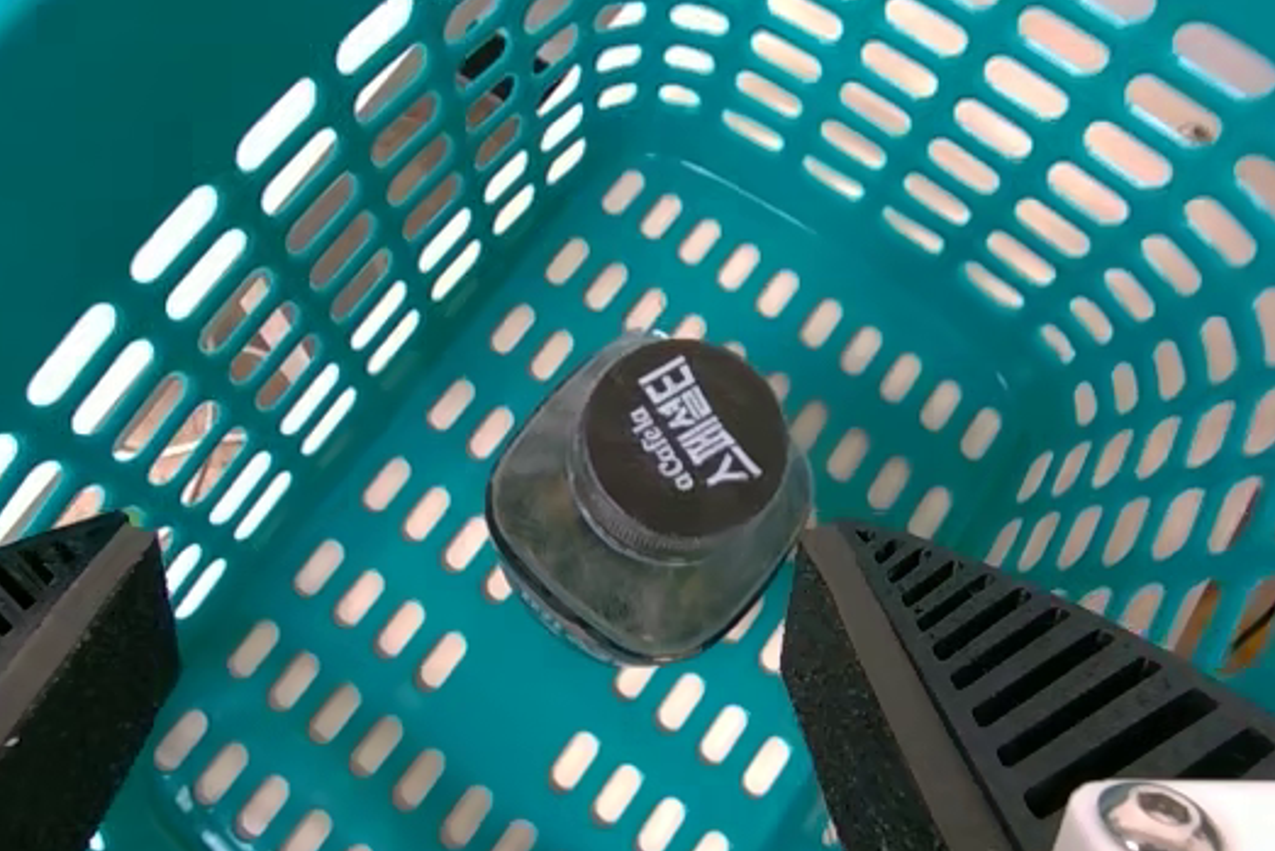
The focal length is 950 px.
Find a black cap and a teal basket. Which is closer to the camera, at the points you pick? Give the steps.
Black cap: pixel (681, 454), depth ~ 17.2 cm
Teal basket: pixel (232, 235), depth ~ 22.7 cm
Compare the depths: 17.2 < 22.7
Closer to the camera: black cap
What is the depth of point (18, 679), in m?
0.086
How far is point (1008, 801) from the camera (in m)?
0.074
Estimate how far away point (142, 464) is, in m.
0.241
